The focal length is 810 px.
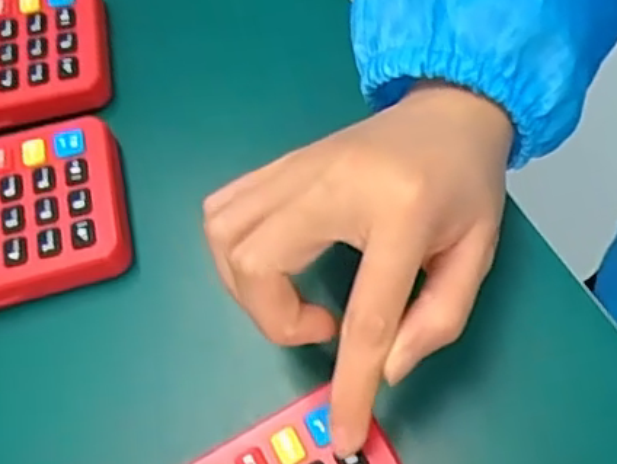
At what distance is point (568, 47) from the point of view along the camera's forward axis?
0.30 metres

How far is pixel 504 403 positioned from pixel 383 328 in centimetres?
8.8

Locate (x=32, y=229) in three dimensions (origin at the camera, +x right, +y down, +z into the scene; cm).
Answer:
(-10.3, -0.2, 32.9)

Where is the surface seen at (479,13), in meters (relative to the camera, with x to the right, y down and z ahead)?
(0.065, -0.083, 0.296)

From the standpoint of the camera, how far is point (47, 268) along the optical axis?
1.062 feet

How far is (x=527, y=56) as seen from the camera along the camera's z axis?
0.29 metres

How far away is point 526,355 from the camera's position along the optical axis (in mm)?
312

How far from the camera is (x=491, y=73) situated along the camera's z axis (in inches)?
11.56

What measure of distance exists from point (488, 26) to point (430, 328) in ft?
0.39

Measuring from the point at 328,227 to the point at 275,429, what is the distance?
0.07m

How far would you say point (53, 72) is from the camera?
0.36m

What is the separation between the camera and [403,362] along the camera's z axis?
25.4cm

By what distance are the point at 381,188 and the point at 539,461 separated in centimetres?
12.8

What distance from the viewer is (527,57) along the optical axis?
293mm

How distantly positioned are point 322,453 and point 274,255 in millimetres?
74

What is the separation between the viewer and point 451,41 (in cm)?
29.8

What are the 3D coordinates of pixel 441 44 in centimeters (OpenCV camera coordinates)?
(5.1, -7.2, 30.0)
